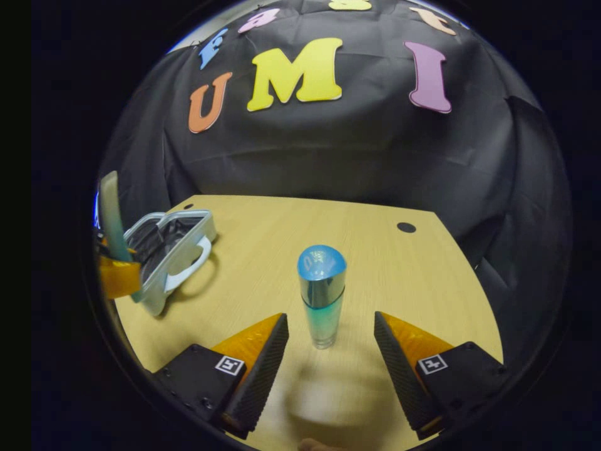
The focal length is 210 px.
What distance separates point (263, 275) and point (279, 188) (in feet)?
1.473

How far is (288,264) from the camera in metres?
0.364

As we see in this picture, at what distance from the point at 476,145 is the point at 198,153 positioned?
3.739 feet

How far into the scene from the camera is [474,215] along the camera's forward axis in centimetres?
49.3

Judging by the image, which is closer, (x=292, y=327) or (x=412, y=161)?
(x=292, y=327)

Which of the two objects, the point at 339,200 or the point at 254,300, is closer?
the point at 254,300

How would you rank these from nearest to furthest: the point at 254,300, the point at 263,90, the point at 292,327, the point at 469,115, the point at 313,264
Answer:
1. the point at 313,264
2. the point at 292,327
3. the point at 254,300
4. the point at 469,115
5. the point at 263,90

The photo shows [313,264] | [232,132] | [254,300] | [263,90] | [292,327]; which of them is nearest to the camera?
[313,264]

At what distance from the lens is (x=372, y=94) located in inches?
16.66

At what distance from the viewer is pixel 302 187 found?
0.676m

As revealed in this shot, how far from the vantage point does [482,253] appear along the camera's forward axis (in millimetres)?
537

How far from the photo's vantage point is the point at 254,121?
61.1 cm

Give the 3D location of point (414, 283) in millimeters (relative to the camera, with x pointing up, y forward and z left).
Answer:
(-114, 283, -191)

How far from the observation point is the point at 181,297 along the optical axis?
0.964ft

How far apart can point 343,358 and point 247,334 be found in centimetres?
15.1

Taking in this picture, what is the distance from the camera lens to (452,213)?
52.6cm

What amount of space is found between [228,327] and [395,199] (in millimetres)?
598

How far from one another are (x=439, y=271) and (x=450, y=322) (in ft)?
0.431

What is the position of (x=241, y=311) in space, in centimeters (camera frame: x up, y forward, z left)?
(-14.7, 26.8, 9.5)

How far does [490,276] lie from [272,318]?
0.902 meters

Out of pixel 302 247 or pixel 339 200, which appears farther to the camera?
pixel 339 200

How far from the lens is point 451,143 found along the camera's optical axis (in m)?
0.422

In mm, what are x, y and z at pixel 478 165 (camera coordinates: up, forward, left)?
(236, 416, -568)
